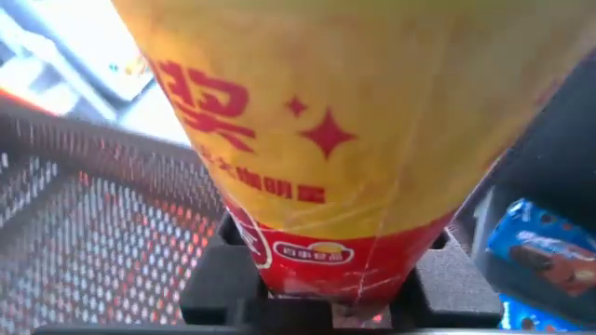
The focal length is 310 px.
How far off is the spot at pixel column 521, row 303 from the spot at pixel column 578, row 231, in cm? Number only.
11.8
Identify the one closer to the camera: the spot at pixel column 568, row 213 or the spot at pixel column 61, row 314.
spot at pixel column 61, row 314
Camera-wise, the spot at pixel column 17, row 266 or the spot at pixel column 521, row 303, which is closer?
spot at pixel column 17, row 266
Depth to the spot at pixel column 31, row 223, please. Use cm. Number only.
32.1
